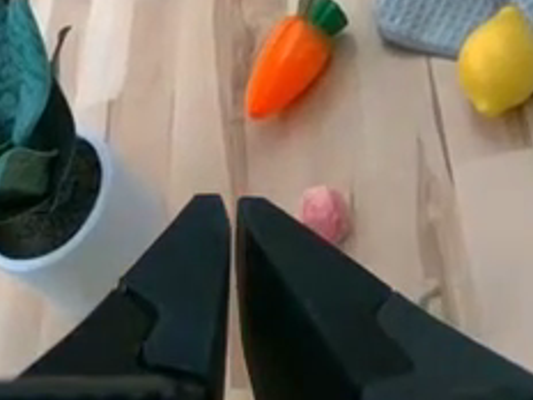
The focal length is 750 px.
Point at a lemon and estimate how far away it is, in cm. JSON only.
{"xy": [501, 56], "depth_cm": 39.6}
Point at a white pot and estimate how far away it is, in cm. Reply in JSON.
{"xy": [72, 274], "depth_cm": 43.9}
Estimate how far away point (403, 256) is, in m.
0.400
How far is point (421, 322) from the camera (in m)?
0.067
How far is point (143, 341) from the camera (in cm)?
6.4
